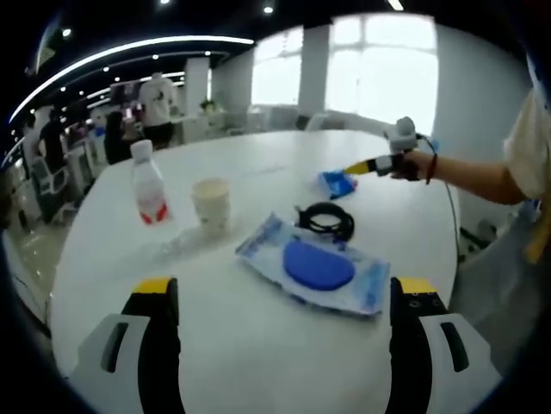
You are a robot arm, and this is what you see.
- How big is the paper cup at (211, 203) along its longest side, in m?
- My estimate is 0.095 m.
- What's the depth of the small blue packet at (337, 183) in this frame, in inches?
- 18.7 in, roughly.
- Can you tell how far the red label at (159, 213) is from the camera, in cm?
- The depth is 21.3 cm.
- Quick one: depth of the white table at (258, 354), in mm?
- Roughly 140 mm.
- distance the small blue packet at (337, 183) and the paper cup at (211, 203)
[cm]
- Somewhere around 33.8 cm.
